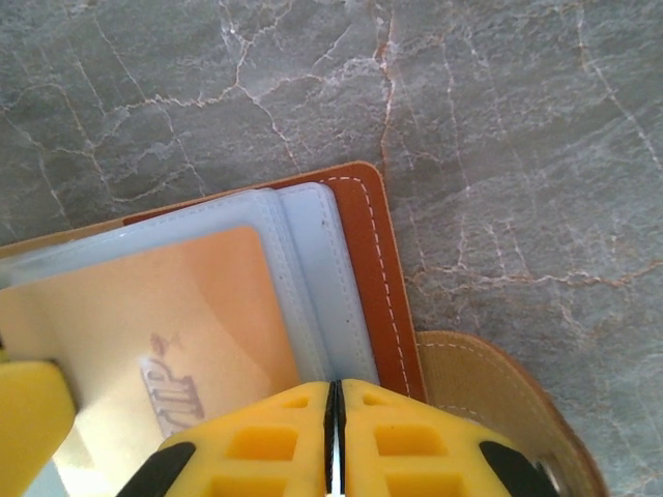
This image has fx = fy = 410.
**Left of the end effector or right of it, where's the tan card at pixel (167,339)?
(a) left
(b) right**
(a)

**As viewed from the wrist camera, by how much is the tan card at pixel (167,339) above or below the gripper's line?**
up by 0.015 m

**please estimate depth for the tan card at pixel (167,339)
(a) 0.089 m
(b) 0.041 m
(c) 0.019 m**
(a)

